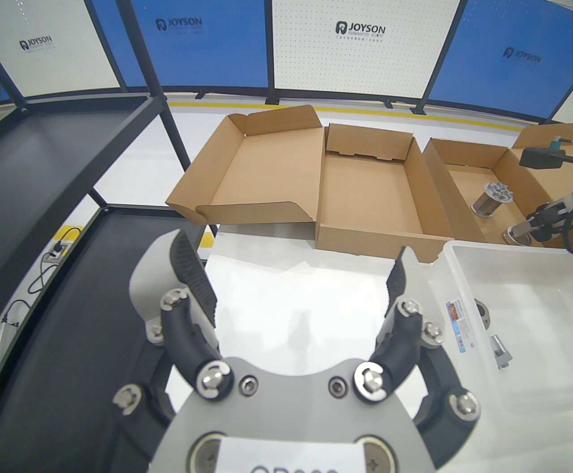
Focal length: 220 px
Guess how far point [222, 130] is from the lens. 47.8 centimeters
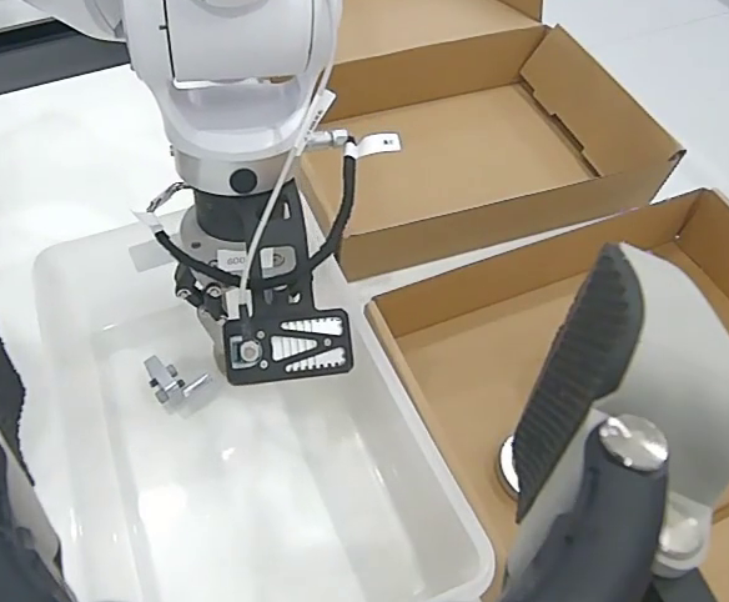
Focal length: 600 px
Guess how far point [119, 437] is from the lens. 41.8 centimeters
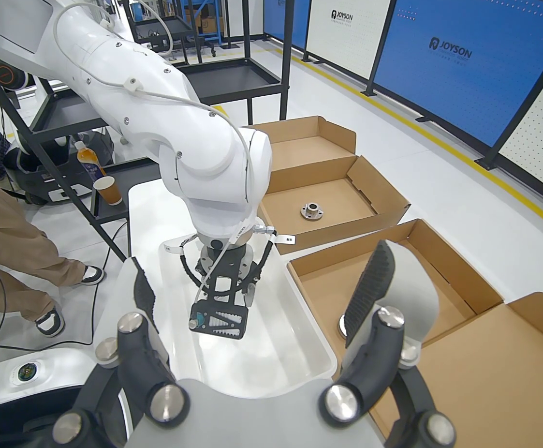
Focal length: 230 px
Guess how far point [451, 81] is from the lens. 183.8 centimeters
